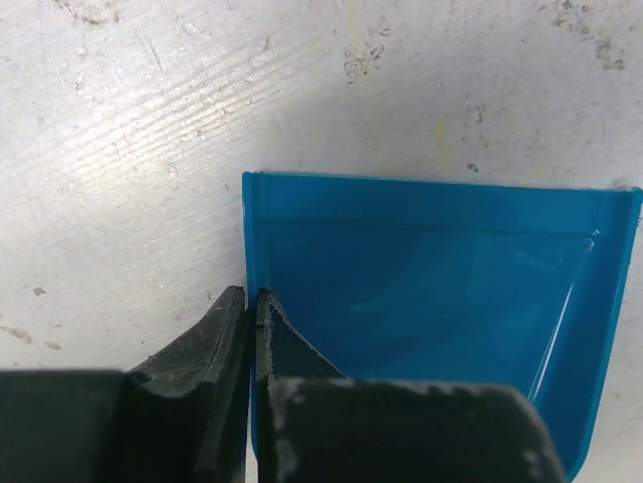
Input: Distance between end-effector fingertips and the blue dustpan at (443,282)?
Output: Roughly 0.068 m.
